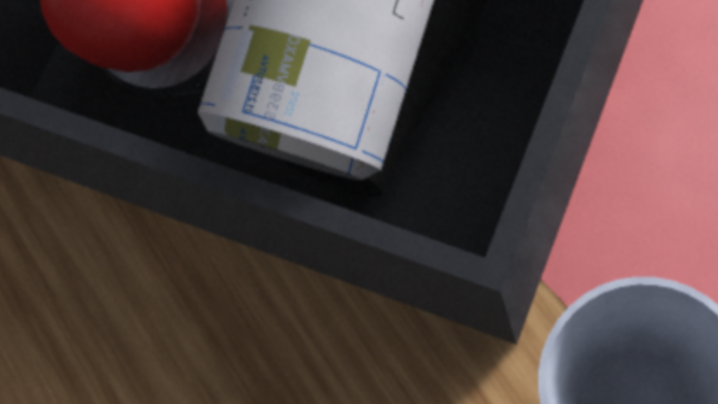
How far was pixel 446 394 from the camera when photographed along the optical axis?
506mm

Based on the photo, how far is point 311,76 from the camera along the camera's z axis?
0.402 m

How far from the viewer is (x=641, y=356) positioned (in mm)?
489

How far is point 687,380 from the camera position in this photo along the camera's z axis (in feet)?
1.563
